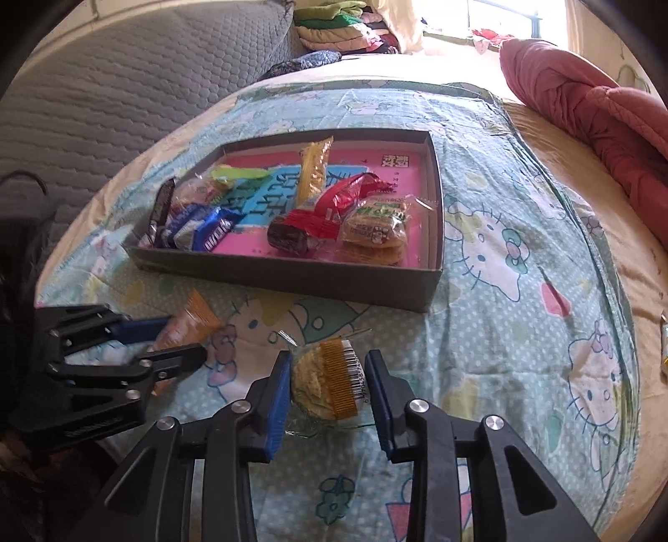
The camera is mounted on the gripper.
What's the 3D distance the spot at (200,199) to the spot at (496,337)? (Unit: centimetres) Number only. -> 29.9
Now find how far the spot at (377,172) is from the spot at (330,352). (Unit: centimetres) Number only. -> 21.4
From where this photo was taken, how far away is the spot at (225,412)? (Unit: centimetres) Number only. -> 7.1
What is the true 3D distance from the spot at (339,342) to the spot at (225,412)? (Unit: centimetres) Number only. -> 6.0
Is the spot at (200,199) nearer than 10 cm to the camera or not? (Y/N) -> N
